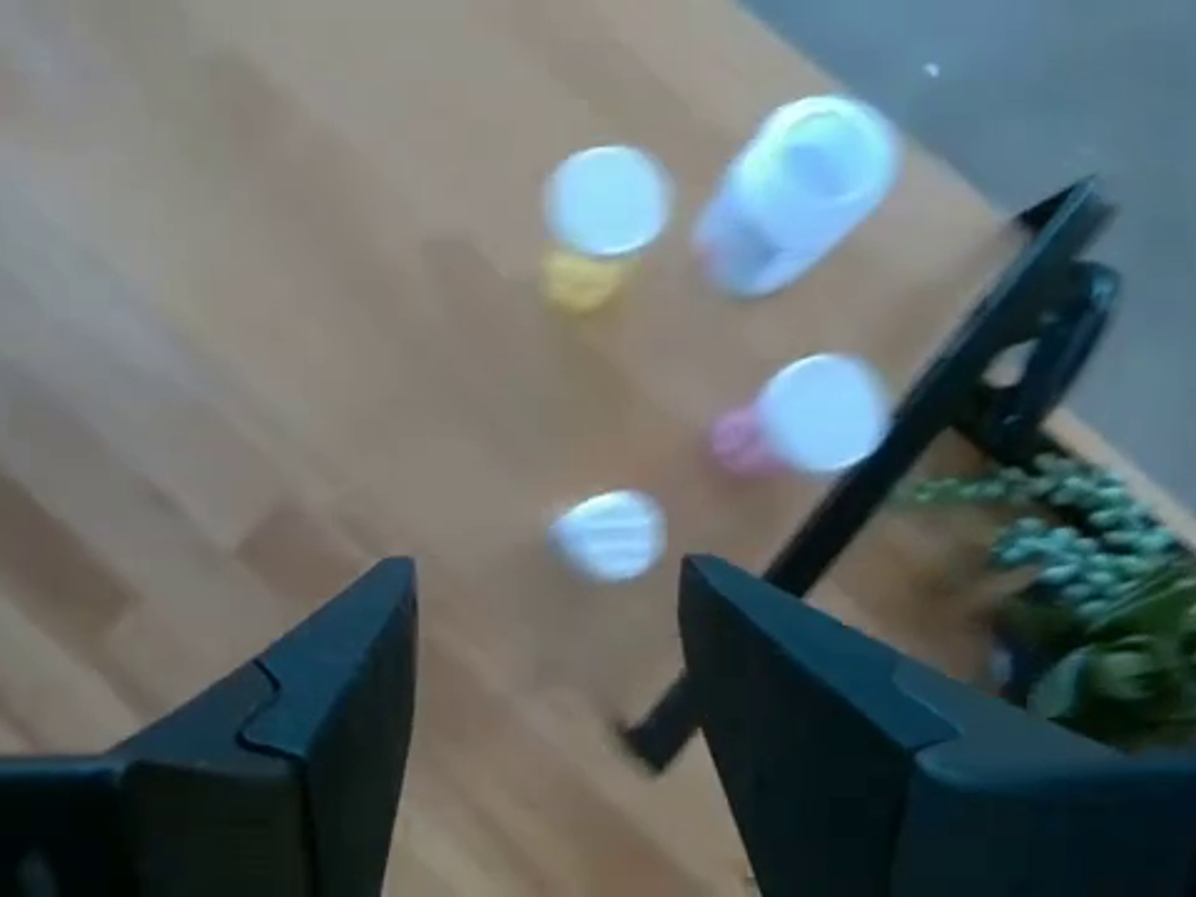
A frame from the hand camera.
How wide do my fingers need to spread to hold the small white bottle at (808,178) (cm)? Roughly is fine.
3 centimeters
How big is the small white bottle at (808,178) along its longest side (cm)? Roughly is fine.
6 centimeters
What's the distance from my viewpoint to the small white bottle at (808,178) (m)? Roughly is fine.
0.19 meters
